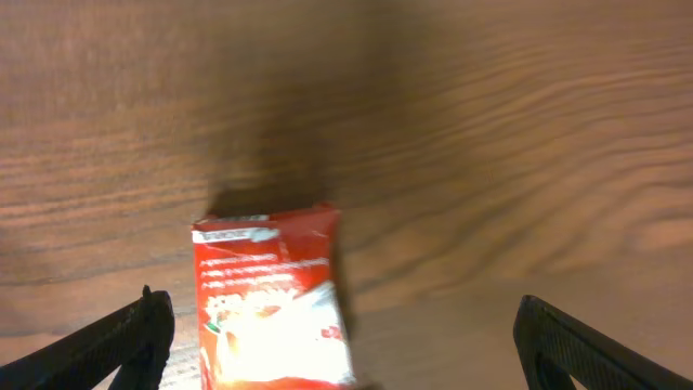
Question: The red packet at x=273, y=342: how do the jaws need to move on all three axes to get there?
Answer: 1.2 inches to the left; 2.2 inches down; 1.7 inches forward.

